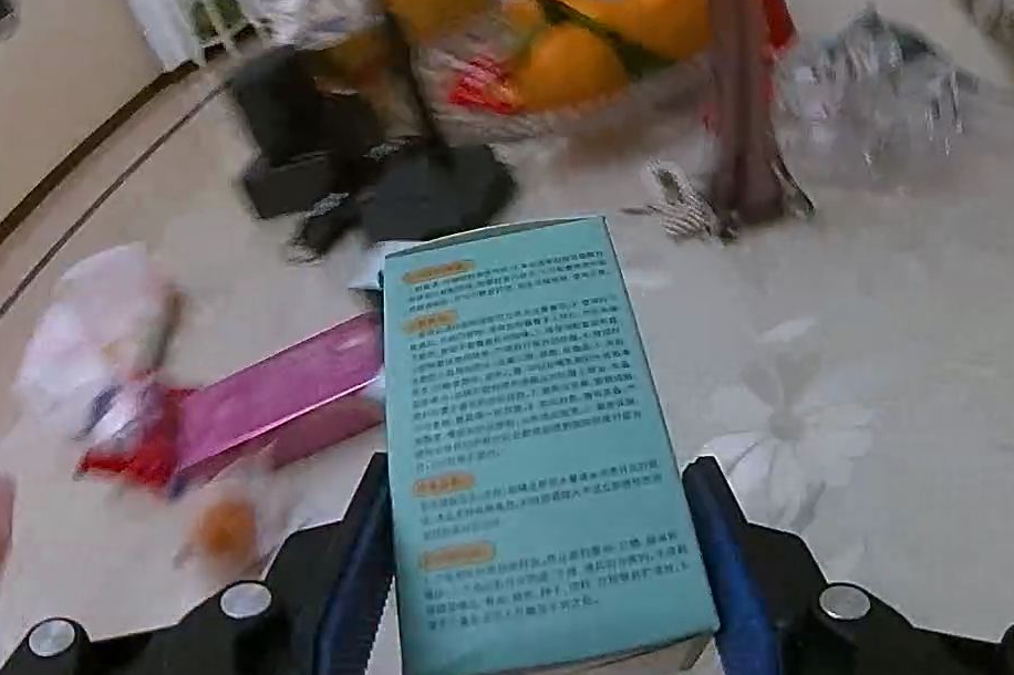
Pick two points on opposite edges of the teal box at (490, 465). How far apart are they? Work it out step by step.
True span ≈ 4.5 cm
Edge pixels: (390, 480), (671, 440)
Span in pixels = √((671 - 390)² + (480 - 440)²) = 284 px
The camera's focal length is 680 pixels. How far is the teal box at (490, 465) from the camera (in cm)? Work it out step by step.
Distance = focal length · true span / span in pixels = 680 · 4.5 / 284 = 10.8 cm
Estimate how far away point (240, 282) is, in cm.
48.1
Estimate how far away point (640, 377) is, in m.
0.111
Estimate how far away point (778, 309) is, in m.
0.326
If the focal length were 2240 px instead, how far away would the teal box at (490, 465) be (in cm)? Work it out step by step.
Distance = focal length · true span / span in pixels = 2240 · 4.5 / 284 = 35.5 cm
